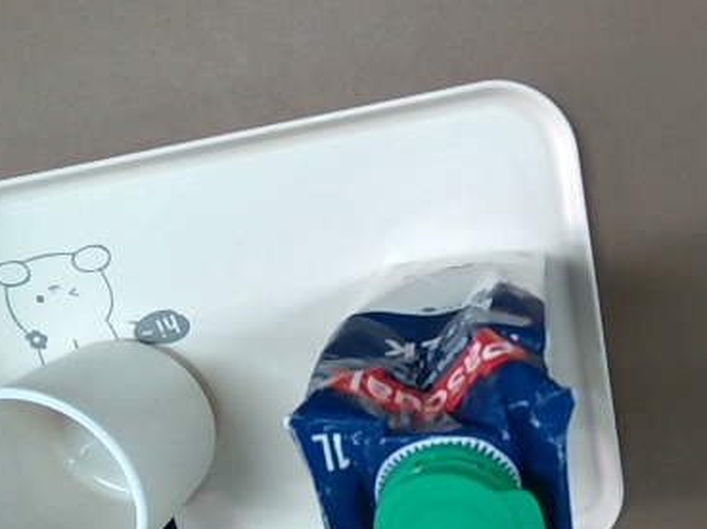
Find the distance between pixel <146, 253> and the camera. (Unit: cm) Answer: About 36.0 cm from the camera.
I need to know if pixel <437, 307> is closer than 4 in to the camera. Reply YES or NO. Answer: NO.
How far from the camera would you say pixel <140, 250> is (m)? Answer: Estimated at 0.360 m.
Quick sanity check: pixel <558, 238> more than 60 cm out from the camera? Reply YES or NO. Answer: NO.
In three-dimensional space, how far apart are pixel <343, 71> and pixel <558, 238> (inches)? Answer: Roughly 4.6 in.
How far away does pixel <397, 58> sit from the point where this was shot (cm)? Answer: The camera is 32.4 cm from pixel <397, 58>.
